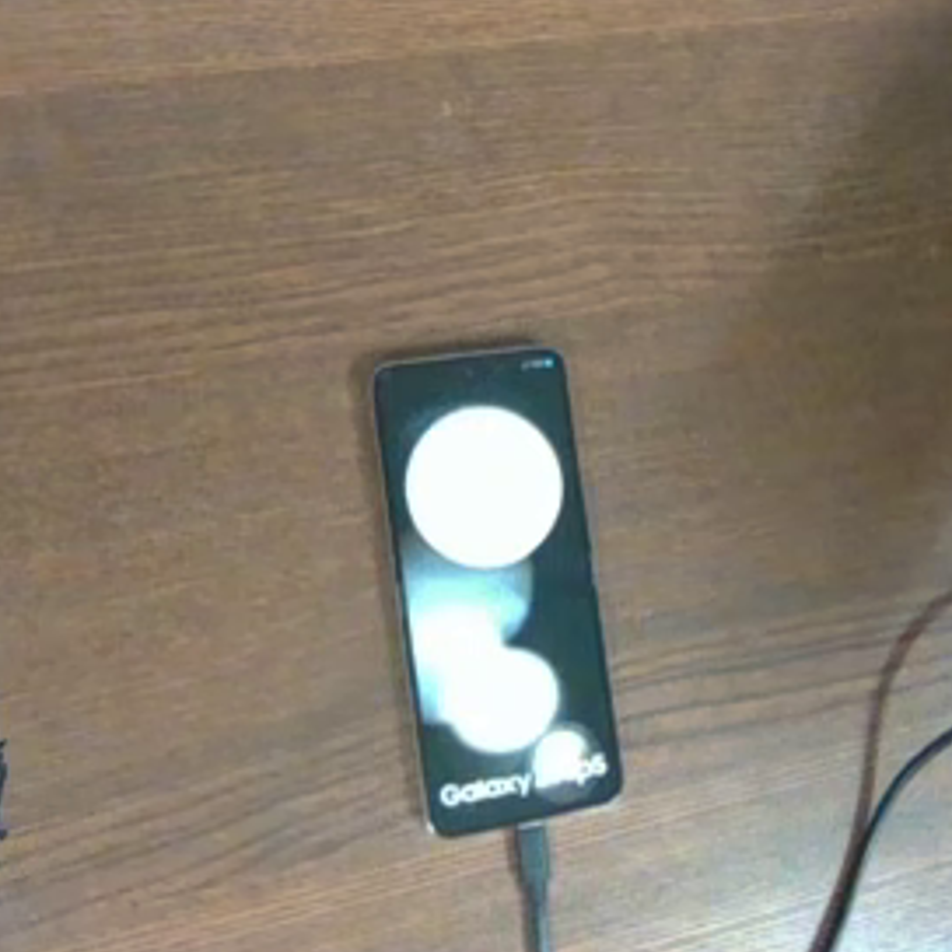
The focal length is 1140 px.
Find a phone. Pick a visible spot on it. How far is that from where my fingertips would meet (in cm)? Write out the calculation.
Where the fingertips would meet: pixel (534, 794), depth ≈ 9.5 cm
Phone: pixel (477, 407), depth ≈ 40.7 cm
Forward = object depth - fingertip depth = 40.7 - 9.5 = 31.2 cm
Right of the fingertips ≈ -2.3 cm
Down from the fingertips ≈ -2.8 cm
Distance = √(forward² + right² + down²) = √(31.2² + (-2.3)² + (-2.8)²) = 31.4 cm
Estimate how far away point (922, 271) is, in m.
0.468
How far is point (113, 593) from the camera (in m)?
0.377
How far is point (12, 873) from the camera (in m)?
0.359
